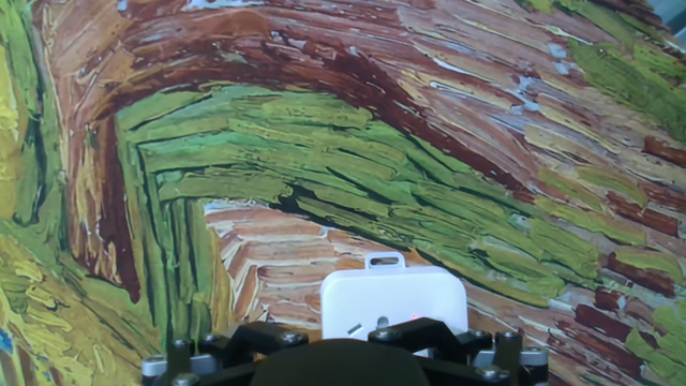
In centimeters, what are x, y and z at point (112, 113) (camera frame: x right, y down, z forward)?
(-12.1, -3.9, 25.2)

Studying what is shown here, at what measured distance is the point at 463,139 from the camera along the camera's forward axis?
268 millimetres

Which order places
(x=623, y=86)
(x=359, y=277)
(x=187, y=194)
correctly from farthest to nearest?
(x=623, y=86) > (x=187, y=194) > (x=359, y=277)

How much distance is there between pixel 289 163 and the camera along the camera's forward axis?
0.26 m

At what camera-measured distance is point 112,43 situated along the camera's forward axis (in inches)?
9.95

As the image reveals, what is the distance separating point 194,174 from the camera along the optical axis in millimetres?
255

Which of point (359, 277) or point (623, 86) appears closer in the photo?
point (359, 277)

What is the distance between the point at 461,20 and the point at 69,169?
0.22 meters

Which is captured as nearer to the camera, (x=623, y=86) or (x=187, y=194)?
(x=187, y=194)

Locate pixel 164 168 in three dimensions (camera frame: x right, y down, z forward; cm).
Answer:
(-9.5, -1.0, 25.4)

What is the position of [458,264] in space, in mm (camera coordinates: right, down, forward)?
(62, 42, 266)

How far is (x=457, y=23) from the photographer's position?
26.9cm

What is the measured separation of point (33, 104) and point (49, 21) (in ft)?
0.14

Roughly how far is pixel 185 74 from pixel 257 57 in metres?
0.04

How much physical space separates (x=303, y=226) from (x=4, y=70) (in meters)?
0.17

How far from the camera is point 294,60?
26.1 centimetres

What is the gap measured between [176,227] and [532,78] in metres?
0.21

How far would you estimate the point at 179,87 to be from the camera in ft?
0.84

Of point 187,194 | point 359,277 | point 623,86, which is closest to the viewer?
point 359,277

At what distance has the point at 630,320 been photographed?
0.900 feet

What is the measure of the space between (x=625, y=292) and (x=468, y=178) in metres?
0.11

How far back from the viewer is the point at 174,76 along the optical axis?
25.5 cm

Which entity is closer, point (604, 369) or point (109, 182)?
point (109, 182)
